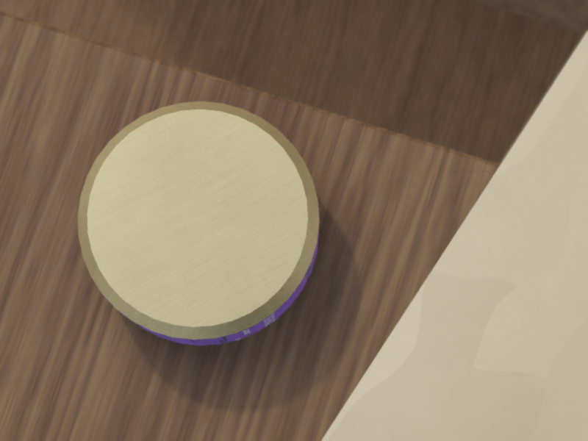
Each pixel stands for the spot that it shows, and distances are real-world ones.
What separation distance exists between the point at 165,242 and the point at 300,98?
0.838m

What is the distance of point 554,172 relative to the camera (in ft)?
1.563

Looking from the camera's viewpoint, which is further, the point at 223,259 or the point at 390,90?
the point at 390,90

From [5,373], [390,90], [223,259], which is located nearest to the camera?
[223,259]

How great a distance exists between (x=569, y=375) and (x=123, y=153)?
0.181 meters

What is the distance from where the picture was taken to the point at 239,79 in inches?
49.95

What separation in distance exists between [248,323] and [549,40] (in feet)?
2.971

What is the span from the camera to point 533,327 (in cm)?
46.6

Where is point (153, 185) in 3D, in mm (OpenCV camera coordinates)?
(-49, -12, 442)

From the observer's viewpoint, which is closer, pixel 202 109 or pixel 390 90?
pixel 202 109

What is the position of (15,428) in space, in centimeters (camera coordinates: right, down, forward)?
(-10.2, 7.6, 46.3)

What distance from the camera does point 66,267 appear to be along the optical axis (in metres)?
0.472

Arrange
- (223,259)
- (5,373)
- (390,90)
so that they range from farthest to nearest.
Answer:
1. (390,90)
2. (5,373)
3. (223,259)

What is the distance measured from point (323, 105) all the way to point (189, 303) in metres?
0.843

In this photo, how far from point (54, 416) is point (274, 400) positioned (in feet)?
0.266

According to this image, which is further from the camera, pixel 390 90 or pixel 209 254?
pixel 390 90

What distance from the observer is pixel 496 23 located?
1.275 metres

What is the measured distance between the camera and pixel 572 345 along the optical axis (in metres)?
0.465

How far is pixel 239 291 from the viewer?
435mm

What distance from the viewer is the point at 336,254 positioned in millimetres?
472

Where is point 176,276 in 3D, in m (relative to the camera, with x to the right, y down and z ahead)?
(-0.041, 0.019, 0.436)

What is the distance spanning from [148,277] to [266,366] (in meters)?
0.060

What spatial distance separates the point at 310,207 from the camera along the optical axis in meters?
0.441
